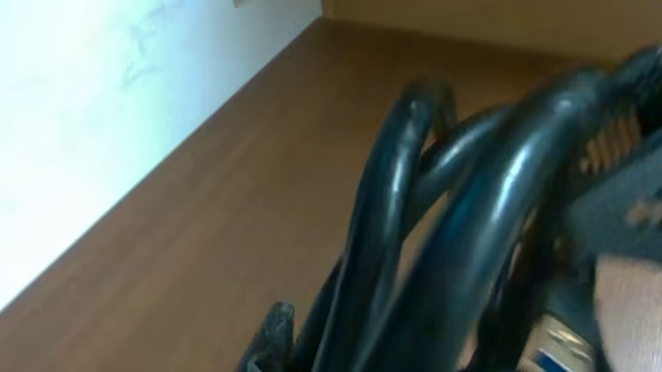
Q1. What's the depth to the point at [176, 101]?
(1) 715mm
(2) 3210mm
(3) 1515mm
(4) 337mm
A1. (1) 715mm

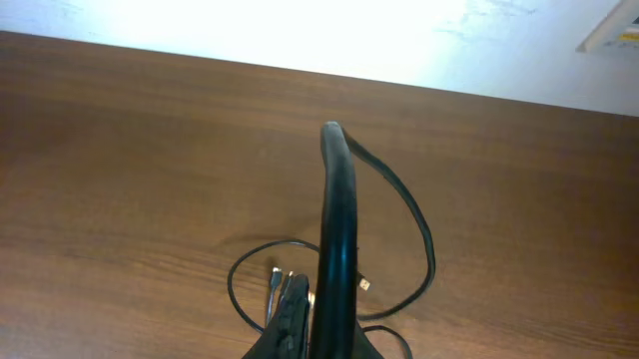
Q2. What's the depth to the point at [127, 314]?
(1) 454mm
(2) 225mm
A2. (1) 454mm

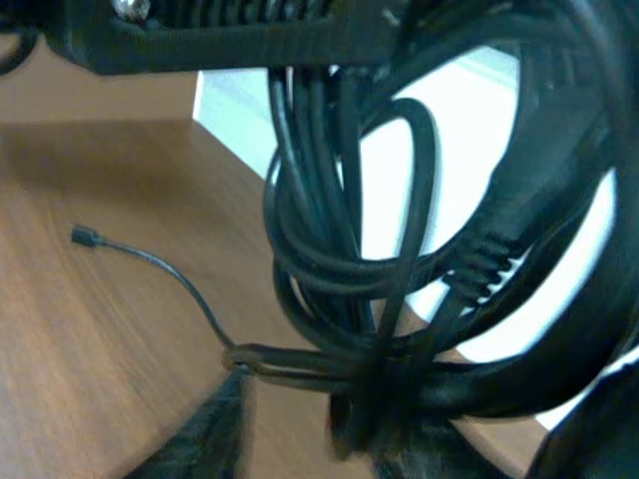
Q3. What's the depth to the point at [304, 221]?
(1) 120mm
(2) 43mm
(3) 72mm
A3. (1) 120mm

